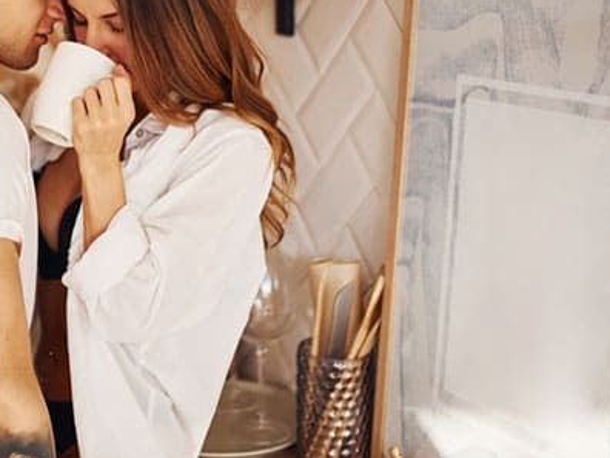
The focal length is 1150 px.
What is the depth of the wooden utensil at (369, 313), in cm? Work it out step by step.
Opposite edges: (384, 274), (351, 360)
Actual span ~ 13.4 cm
Span in pixels = sqrt((384 - 351)**2 + (360 - 274)**2) = 92 px
Distance from the camera = focal length * actual span / span in pixels = 1150 * 13.4 / 92 = 167.5 cm
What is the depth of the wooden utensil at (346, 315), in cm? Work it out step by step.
Opposite edges: (350, 261), (340, 358)
Actual span ~ 14.8 cm
Span in pixels = sqrt((350 - 340)**2 + (358 - 261)**2) = 98 px
Distance from the camera = focal length * actual span / span in pixels = 1150 * 14.8 / 98 = 173.7 cm
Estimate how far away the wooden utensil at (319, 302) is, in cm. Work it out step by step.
Opposite edges: (321, 259), (314, 358)
Actual span ~ 15.0 cm
Span in pixels = sqrt((321 - 314)**2 + (358 - 259)**2) = 99 px
Distance from the camera = focal length * actual span / span in pixels = 1150 * 15.0 / 99 = 174.2 cm
